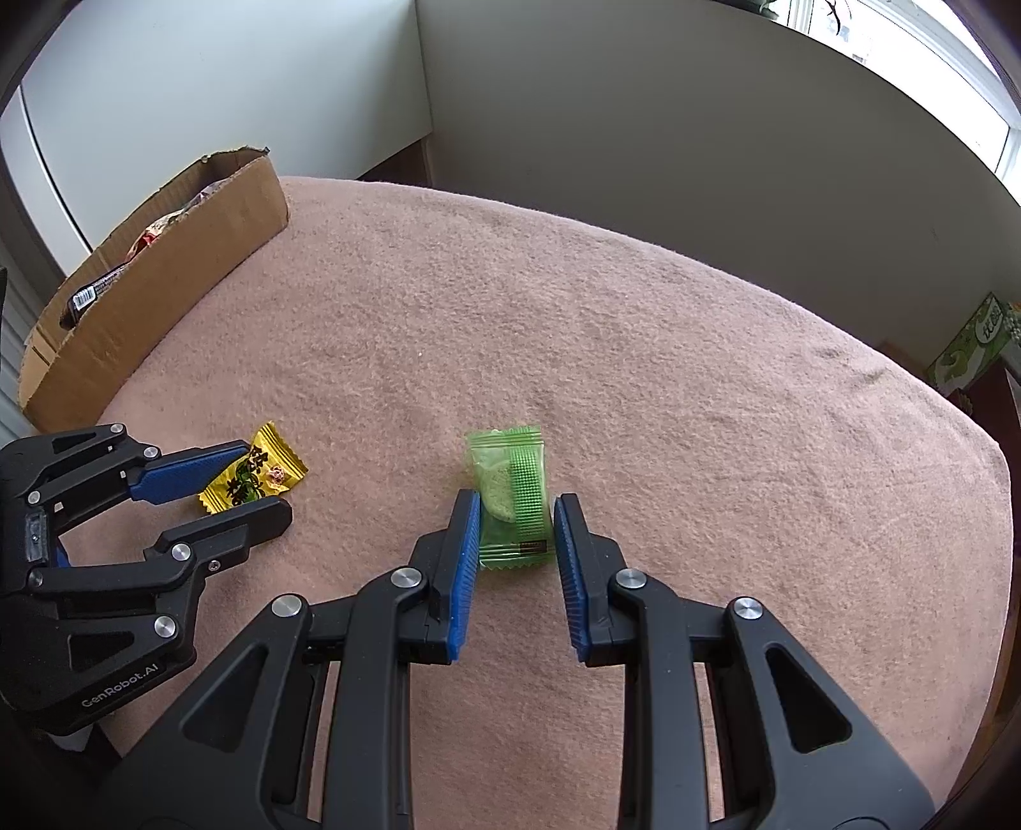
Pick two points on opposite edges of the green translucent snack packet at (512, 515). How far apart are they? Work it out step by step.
Real span: about 4.7 cm
Edge pixels: (504, 430), (518, 568)
Span in the image = sqrt((518 - 504)^2 + (568 - 430)^2) = 139 px
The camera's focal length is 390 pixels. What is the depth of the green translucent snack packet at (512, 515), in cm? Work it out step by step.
Distance from the camera = focal length * real span / span in the image = 390 * 4.7 / 139 = 13.2 cm
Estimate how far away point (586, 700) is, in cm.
9.6
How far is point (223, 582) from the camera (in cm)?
11.3
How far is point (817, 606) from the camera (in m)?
0.101
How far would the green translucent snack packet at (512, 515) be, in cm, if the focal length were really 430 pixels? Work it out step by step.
Distance from the camera = focal length * real span / span in the image = 430 * 4.7 / 139 = 14.5 cm
